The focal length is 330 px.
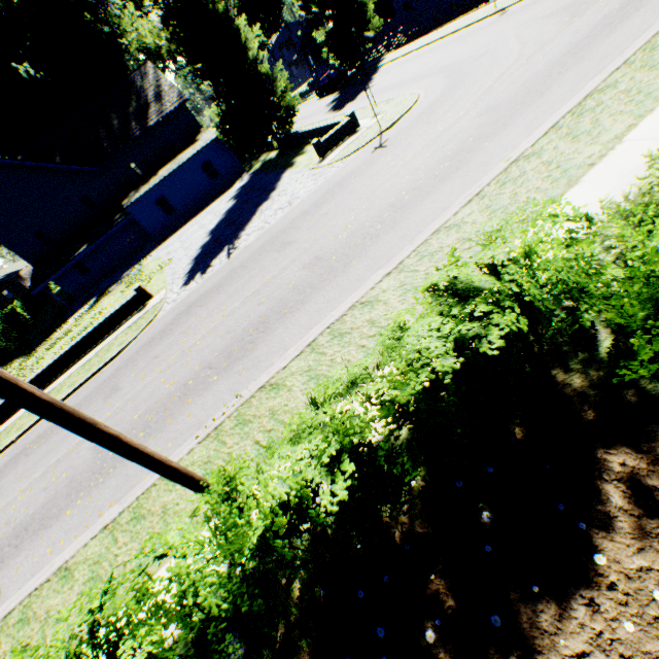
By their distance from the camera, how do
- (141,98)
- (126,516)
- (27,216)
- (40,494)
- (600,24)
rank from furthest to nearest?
(141,98) > (27,216) > (600,24) > (40,494) > (126,516)

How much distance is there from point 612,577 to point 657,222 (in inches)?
126

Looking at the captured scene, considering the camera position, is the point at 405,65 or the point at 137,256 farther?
the point at 137,256

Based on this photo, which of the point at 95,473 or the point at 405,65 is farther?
the point at 405,65

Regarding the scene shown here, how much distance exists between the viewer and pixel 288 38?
71.4 metres

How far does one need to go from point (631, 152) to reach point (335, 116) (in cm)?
2289

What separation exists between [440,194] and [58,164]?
110 ft

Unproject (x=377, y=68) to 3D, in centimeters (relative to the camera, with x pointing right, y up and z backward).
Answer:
(442, 2411, -3044)

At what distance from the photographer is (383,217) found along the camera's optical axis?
32.1 feet

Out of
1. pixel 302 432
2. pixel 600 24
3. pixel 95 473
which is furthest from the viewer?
pixel 600 24

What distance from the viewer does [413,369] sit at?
3.23 m

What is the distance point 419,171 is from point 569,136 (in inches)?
162

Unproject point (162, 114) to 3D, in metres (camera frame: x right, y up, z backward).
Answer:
(-15.19, 19.50, -29.92)

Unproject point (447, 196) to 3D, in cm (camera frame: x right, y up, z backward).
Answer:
(313, 354, -875)

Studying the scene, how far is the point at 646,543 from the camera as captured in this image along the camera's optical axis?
294 centimetres

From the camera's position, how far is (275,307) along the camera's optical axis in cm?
955

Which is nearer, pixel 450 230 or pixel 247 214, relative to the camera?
pixel 450 230

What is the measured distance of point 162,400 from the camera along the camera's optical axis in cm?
936

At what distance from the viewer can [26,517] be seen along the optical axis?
8898 millimetres

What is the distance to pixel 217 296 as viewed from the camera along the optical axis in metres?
12.5

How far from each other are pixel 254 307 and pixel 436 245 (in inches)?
222

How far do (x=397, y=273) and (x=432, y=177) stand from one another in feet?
14.5

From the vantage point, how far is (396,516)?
412 cm
